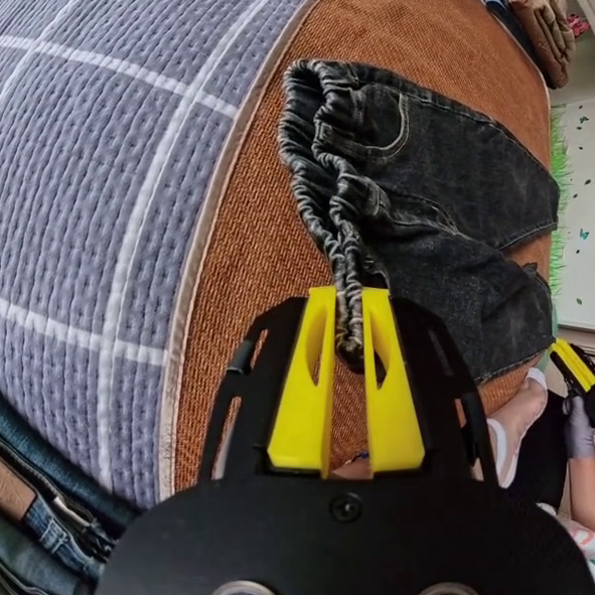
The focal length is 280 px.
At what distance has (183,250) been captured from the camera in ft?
0.914

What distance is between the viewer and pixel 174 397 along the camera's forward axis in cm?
27.4

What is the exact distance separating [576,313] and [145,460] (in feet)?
7.591

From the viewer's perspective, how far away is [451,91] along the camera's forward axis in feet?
1.397

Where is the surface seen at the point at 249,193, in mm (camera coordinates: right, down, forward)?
(-55, -112, 297)

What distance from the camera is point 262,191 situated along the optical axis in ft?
0.994

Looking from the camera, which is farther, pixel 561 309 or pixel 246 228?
pixel 561 309

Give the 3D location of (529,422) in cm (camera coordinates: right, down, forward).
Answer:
(56.7, 32.9, 51.2)

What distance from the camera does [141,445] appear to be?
0.268 m

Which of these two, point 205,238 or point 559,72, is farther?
point 559,72

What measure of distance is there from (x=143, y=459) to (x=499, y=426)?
69.2 centimetres

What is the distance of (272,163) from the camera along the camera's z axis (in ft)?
0.997

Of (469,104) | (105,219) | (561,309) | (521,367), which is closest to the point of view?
(105,219)

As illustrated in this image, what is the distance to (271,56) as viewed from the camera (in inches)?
11.08

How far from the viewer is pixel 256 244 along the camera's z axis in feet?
1.009

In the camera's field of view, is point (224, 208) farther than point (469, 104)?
No

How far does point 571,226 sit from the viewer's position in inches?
53.85

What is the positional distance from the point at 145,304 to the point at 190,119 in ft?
0.647

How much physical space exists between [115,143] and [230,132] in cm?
12.5

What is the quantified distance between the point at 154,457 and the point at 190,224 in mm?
258

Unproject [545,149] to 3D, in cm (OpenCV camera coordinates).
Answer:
(82.4, -51.4, 63.2)

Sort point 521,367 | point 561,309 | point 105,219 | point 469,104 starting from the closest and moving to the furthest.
point 105,219, point 469,104, point 521,367, point 561,309

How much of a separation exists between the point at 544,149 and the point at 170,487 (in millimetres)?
1270
